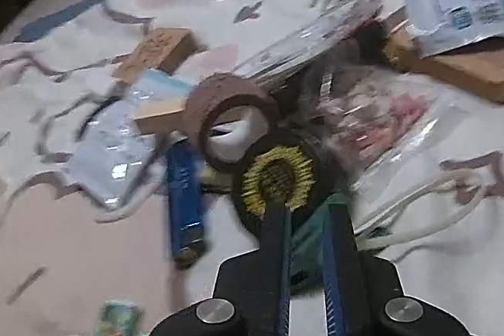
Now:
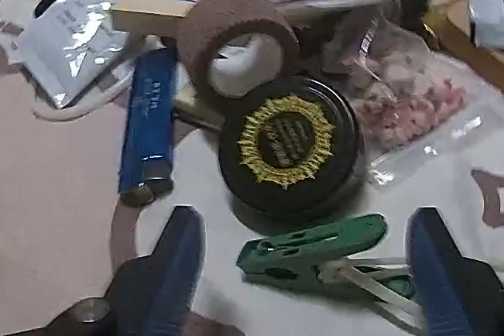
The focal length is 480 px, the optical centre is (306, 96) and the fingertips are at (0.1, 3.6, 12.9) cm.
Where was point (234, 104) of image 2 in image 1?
[237, 166]
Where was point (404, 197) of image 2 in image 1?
[387, 200]
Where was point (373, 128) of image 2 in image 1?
[351, 152]
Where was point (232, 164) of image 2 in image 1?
[243, 213]
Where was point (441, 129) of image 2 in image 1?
[407, 137]
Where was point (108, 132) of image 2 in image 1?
[155, 217]
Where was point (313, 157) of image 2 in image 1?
[301, 189]
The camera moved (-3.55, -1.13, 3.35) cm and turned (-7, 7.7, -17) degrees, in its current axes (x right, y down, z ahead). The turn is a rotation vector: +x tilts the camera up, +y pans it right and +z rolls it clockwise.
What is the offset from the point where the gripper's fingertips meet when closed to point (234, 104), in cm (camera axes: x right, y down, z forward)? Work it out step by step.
Match in image 1: (237, 166)
Lens distortion: small
Without the rotation = (237, 166) rotated by (7, -7.7, 17) degrees = (162, 76)
Disparity in x = 162 - 234 = -72 px
Pixels from centre = 162 - 306 = -144 px
Depth = (focal length * move right - pixels from centre * move ahead) / disparity = (480 * (-3.55) - (-144) * 3.35) / (-72) = (-1704 - (-482.4)) / (-72) = -1221.6 / (-72) = 17.0 cm
Right of the camera = (x - centre x) * depth / focal length = (234 - 306) * 17.0 / 480 = -2.5 cm
Down from the camera = (y - centre y) * depth / focal length = (104 - 96) * 17.0 / 480 = 0.3 cm
From the fingertips = (right, down, depth) - fingertips = (-2.5, 0.3, 17.0) - (0.1, 3.6, 12.9) = (-2.6, -3.3, 4.1) cm
Between the fingers? no
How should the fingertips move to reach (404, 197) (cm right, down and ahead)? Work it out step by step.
Match in image 1: (387, 200)
Lens distortion: small
Without the rotation = (387, 200) rotated by (7, -7.7, 17) degrees = (297, 149)
Disparity in x = 297 - 404 = -107 px
Pixels from centre = 297 - 306 = -9 px
Depth = (focal length * move right - pixels from centre * move ahead) / disparity = (480 * (-3.55) - (-9) * 3.35) / (-107) = (-1704 - (-30.15)) / (-107) = -1673.85 / (-107) = 15.6 cm
Right of the camera: about 3.3 cm
Down from the camera: about 3.4 cm
From the fingertips = (right, down, depth) - fingertips = (3.3, 3.4, 15.6) - (0.1, 3.6, 12.9) = (3.2, -0.2, 2.7) cm
Between the fingers? no
